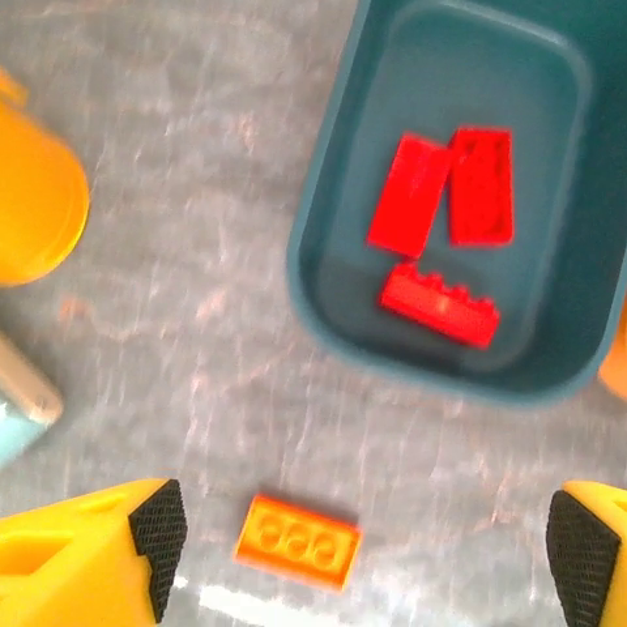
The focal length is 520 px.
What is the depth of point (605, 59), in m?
0.305
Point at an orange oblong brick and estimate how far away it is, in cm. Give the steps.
Pixel: (299, 540)
Edge pixels: (243, 525), (354, 561)
Size in the image = √((354 - 243)² + (561 - 525)²) = 117 px
Actual size ≈ 6.5 cm
Distance = focal length × actual size / size in the image = 520 × 6.5 / 117 = 28.9 cm
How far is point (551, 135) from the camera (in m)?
0.318
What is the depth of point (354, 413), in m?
0.300
